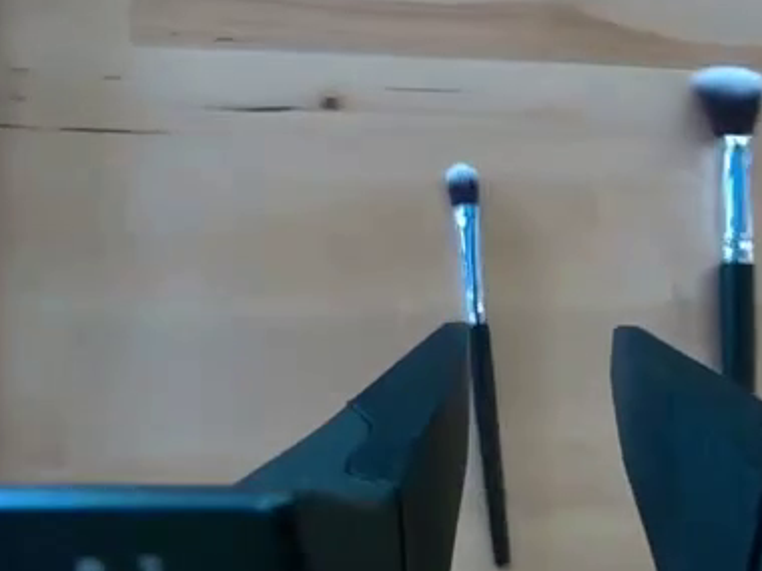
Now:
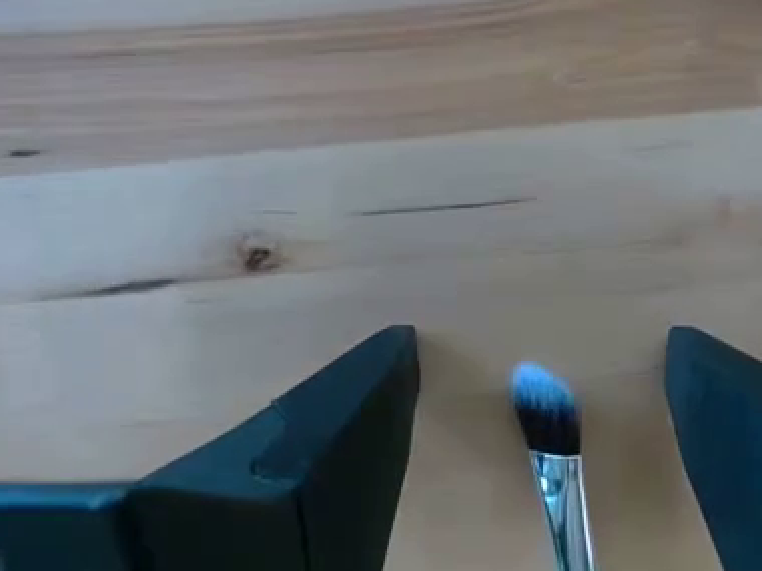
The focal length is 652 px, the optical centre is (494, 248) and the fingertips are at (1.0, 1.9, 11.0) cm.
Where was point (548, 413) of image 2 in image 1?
[464, 186]
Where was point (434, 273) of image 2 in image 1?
[415, 118]
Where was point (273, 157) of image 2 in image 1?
[344, 58]
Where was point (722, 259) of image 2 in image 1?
[542, 128]
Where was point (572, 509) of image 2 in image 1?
[467, 235]
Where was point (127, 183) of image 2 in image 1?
[273, 60]
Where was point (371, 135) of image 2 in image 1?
[391, 54]
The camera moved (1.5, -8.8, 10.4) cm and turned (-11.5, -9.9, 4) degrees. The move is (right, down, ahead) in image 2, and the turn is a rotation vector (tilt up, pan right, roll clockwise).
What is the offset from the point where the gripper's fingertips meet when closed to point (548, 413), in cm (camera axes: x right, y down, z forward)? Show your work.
Match in image 1: (464, 186)
Lens distortion: small
Corrected for the turn = (464, 186) rotated by (11.5, 9.9, -4) degrees = (569, 47)
Disparity in y = 47 − 413 = -366 px
Pixels from centre = 47 − 248 = -201 px
Depth = (focal length × move down − pixels from centre × move ahead) / disparity = (652 × (-8.8) − (-201) × 10.4) / (-366) = (-5737.6 − (-2090.4)) / (-366) = -3647.2 / (-366) = 10.0 cm
Right of the camera = (x − centre x) × depth / focal length = (548 − 494) × 10.0 / 652 = 0.8 cm
Down from the camera = (y − centre y) × depth / focal length = (413 − 248) × 10.0 / 652 = 2.5 cm
Offset = (right, down, depth) − fingertips = (0.8, 2.5, 10.0) − (1.0, 1.9, 11.0) = (-0.2, 0.6, -1.0) cm
Between the fingers? yes
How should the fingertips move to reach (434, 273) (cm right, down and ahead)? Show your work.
Match in image 1: (415, 118)
Lens distortion: small
Corrected for the turn = (415, 118) rotated by (11.5, 9.9, -4) degrees = (513, -22)
Disparity in y = -22 − 273 = -295 px
Pixels from centre = -22 − 248 = -270 px
Depth = (focal length × move down − pixels from centre × move ahead) / disparity = (652 × (-8.8) − (-270) × 10.4) / (-295) = (-5737.6 − (-2808)) / (-295) = -2929.6 / (-295) = 9.9 cm
Right of the camera = (x − centre x) × depth / focal length = (434 − 494) × 9.9 / 652 = -0.9 cm
Down from the camera = (y − centre y) × depth / focal length = (273 − 248) × 9.9 / 652 = 0.4 cm
Offset = (right, down, depth) − fingertips = (-0.9, 0.4, 9.9) − (1.0, 1.9, 11.0) = (-1.9, -1.5, -1.1) cm
Between the fingers? maybe
